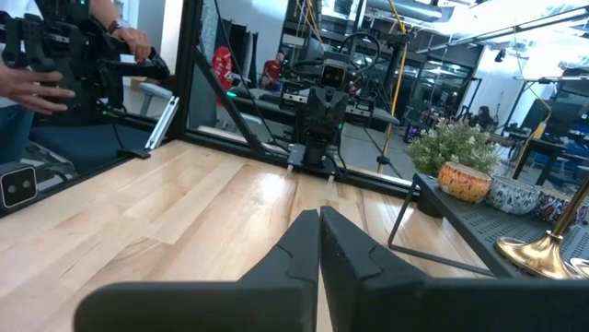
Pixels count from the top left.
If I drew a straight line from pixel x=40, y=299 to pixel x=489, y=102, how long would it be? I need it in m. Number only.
5.650

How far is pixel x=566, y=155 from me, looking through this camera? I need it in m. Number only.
4.004

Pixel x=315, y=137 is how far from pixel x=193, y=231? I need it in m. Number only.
0.415

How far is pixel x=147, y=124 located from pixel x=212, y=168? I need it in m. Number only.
0.260

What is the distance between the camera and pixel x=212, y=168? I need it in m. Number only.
0.651

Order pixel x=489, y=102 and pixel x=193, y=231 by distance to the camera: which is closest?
pixel x=193, y=231

